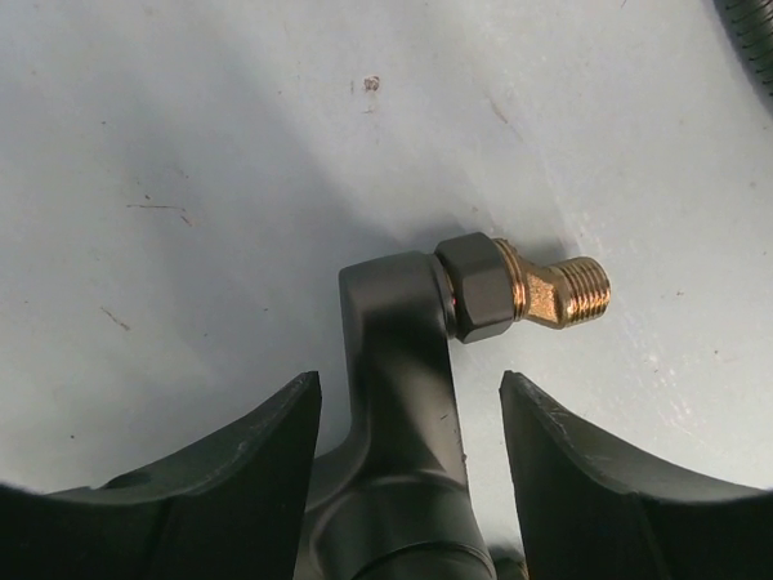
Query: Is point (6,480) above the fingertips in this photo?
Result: no
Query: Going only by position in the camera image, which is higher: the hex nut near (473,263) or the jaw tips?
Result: the hex nut near (473,263)
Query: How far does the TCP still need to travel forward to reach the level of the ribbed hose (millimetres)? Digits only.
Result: 67
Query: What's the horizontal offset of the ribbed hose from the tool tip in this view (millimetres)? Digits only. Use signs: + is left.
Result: -100
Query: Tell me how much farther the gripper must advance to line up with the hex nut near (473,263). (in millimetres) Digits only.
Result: 16
